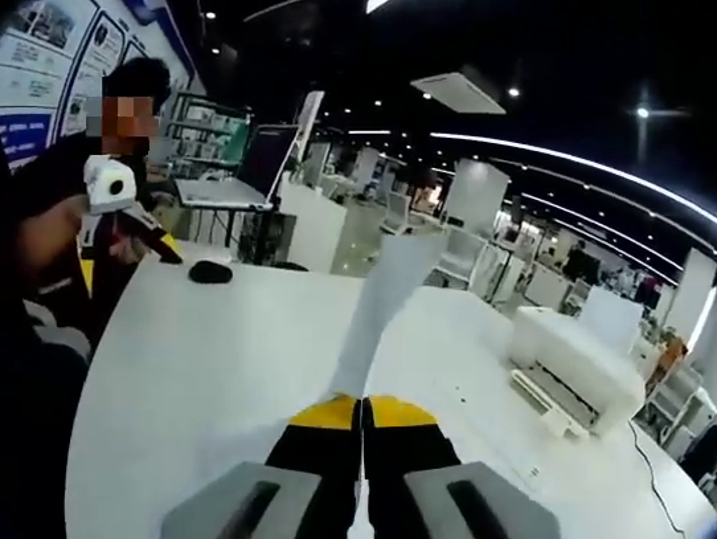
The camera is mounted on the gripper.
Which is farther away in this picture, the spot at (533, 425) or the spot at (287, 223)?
spot at (287, 223)
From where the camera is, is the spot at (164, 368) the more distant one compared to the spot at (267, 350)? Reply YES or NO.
NO.
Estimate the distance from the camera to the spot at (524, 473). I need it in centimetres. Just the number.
29.1
